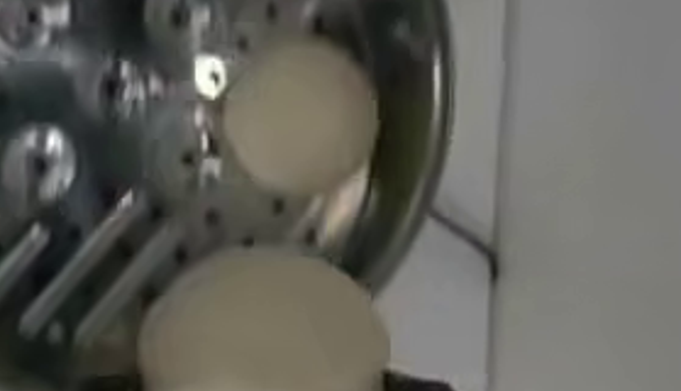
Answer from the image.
Query: The perforated floor at <45, 140> is less than 20 centimeters from camera, true?
Result: no
Query: Quick one: the spot at <237, 238> or the spot at <633, 84>, which is farther out from the camera? Answer in a sentence.
Result: The more distant is the spot at <633, 84>.
Query: depth of the spot at <245, 174>
Answer in cm. Tell me briefly.
Result: 40.2 centimeters.
Query: Which is further off, the spot at <154, 169> or the spot at <545, 267>? Answer in a sentence.
Result: That's the spot at <545, 267>.
